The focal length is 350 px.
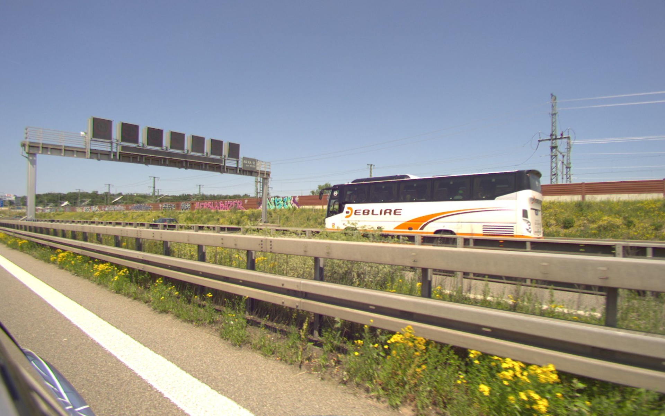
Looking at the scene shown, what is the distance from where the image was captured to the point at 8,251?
1437cm

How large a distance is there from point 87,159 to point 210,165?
9.65 meters

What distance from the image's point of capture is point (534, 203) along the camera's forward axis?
1253 cm

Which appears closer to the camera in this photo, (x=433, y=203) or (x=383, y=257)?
(x=383, y=257)

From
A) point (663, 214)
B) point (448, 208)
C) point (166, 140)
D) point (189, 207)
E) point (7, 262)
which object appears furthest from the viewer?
point (189, 207)

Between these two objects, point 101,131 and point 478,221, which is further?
point 101,131

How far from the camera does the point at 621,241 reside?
4.04 meters

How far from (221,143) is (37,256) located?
76.9 ft

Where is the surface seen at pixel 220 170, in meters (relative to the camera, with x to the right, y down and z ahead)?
(-10.48, -3.43, 33.75)

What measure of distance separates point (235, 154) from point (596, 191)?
29633mm

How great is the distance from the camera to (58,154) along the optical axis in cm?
2466

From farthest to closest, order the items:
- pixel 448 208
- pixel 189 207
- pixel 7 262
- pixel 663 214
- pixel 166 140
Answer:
pixel 189 207 → pixel 166 140 → pixel 663 214 → pixel 448 208 → pixel 7 262

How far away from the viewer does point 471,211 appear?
14.0 m

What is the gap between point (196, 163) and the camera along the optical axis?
1246 inches

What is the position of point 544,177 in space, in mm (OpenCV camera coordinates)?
(7945, -1035, 12610)

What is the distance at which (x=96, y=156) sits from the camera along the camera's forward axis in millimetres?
26410

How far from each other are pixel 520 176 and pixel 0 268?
16.9m

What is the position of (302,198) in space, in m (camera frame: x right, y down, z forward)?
(-3.66, -1.17, 51.70)

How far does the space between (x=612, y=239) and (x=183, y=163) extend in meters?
31.6

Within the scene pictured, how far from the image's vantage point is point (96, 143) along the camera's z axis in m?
26.0

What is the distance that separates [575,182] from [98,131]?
1168 inches

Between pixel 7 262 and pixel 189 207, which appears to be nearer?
pixel 7 262

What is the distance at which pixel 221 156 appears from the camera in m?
33.3
